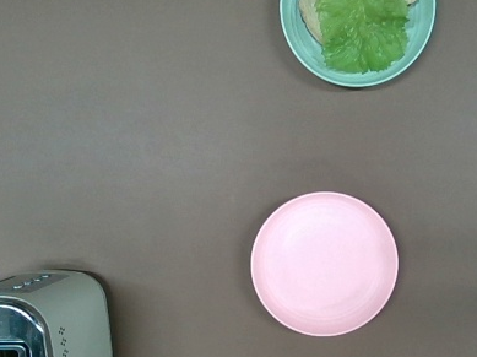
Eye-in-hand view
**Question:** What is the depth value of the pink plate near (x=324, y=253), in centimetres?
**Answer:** The depth is 66.2 cm.

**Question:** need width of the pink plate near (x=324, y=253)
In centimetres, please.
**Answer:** Just about 19.9 cm.

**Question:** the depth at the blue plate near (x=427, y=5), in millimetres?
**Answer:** It's roughly 615 mm from the lens.

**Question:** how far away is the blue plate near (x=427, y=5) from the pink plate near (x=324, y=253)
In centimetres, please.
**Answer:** It comes to 35.2 cm.

